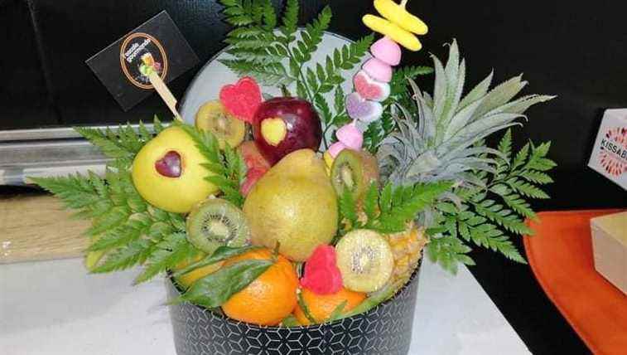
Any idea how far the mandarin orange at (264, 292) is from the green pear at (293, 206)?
3.1 inches.
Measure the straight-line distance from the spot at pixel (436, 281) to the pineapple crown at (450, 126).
11.7 inches.
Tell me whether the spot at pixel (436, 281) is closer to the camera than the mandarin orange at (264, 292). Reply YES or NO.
NO.
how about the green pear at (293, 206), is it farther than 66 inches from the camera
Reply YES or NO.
NO.
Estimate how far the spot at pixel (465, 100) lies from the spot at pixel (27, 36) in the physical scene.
23.4 inches.
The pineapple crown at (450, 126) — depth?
34.1 inches.
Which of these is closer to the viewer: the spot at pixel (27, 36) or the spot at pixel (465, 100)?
The spot at pixel (465, 100).
